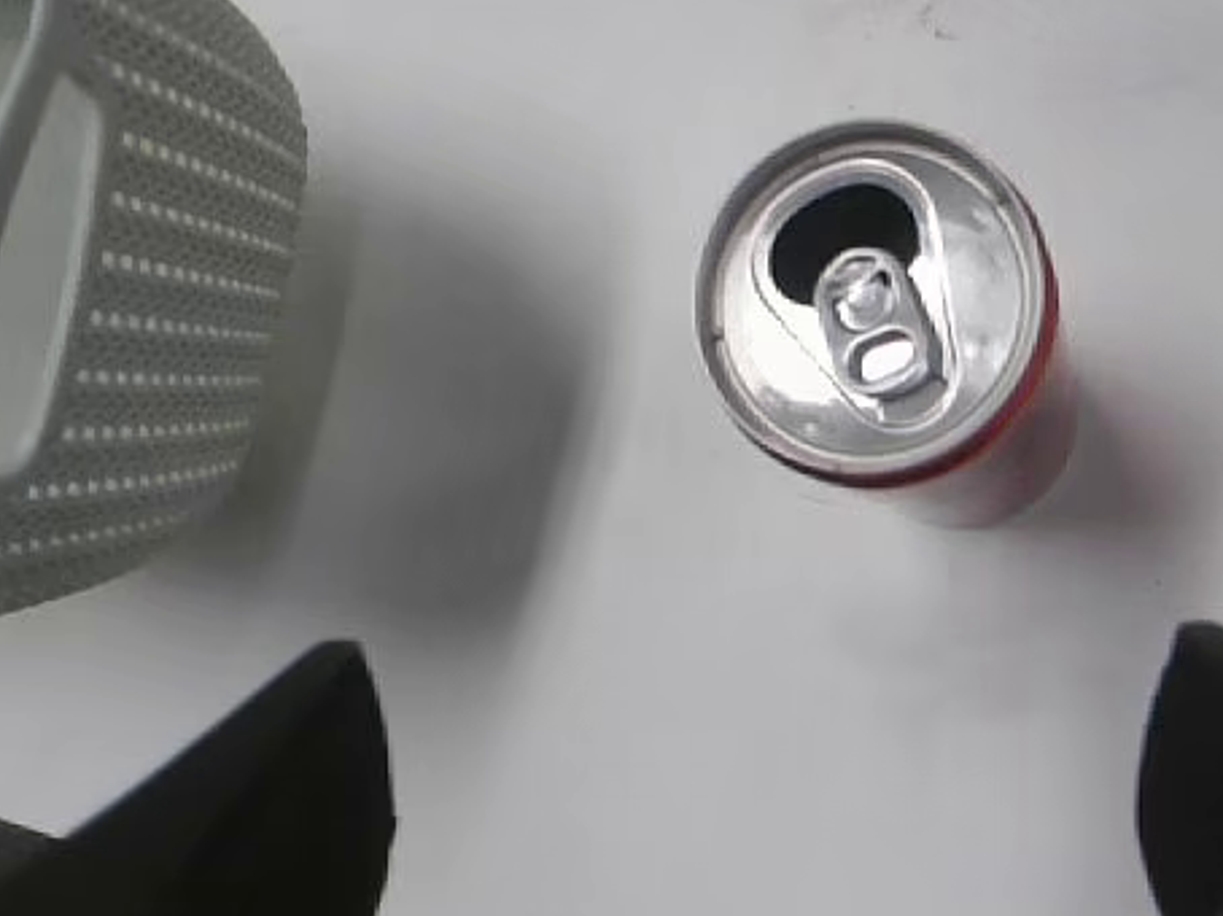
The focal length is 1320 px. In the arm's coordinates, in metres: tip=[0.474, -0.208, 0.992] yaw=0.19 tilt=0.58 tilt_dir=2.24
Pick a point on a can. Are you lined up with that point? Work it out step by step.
Can: pixel (879, 324)
Where the gripper would land: (990, 636)
Offset right in the image: about 0.000 m
Offset up in the image: about 0.049 m
Image right, in the arm's axes = (cos(yaw), sin(yaw)) = (cos(0.19), sin(0.19)) = (0.982, 0.189)
Image up, in the arm's axes = (-sin(yaw), cos(yaw)) = (-0.189, 0.982)
Move = offset right * image right + offset up * image up = 0.000 * (0.982, 0.189) + 0.049 * (-0.189, 0.982) = (-0.009, 0.048) m
New position = tip + move = (0.474, -0.208) + (-0.009, 0.048) = (0.465, -0.160) m
Distance to move = sqrt((-0.009)^2 + 0.048^2) = 0.049 m
Lined up (within 0.02 m)? 0.049 >= 0.02, so no
